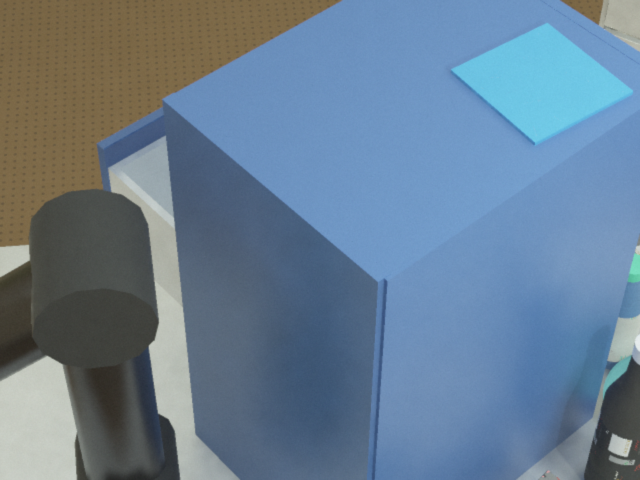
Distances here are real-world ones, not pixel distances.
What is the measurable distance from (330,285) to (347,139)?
0.408 feet

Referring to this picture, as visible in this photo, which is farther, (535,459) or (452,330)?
(535,459)

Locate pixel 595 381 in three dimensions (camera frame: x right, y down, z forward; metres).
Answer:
(0.290, 0.149, 1.518)

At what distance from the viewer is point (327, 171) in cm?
114.6

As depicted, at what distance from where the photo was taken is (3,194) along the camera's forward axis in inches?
118.36

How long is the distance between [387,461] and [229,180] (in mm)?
290

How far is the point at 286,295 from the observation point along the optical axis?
1.204 m

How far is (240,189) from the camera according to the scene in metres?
1.171

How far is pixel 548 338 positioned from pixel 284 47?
0.373 meters

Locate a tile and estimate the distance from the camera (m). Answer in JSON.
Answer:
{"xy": [541, 83], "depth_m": 1.212}

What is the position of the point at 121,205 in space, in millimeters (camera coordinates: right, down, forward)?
(-160, -28, 1161)

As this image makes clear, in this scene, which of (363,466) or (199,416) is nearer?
(363,466)

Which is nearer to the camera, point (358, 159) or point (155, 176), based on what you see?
point (358, 159)

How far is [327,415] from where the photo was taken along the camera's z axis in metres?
1.263

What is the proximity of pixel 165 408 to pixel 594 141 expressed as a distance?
0.628m

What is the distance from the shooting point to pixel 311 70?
1.227 meters

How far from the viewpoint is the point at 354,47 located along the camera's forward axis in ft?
4.093

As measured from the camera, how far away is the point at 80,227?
1132 mm
